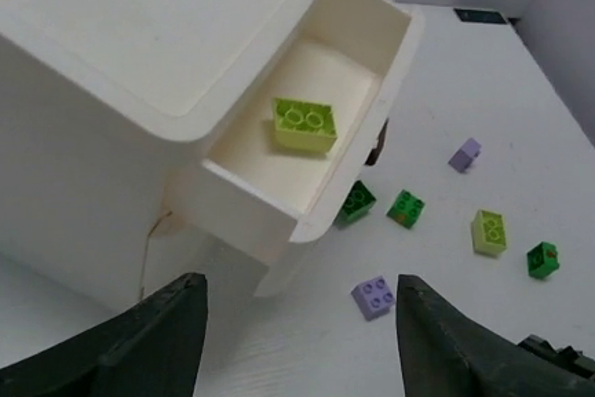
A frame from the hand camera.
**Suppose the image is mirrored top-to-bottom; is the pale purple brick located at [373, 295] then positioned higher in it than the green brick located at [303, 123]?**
Yes.

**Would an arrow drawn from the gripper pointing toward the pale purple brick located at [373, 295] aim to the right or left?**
Right.

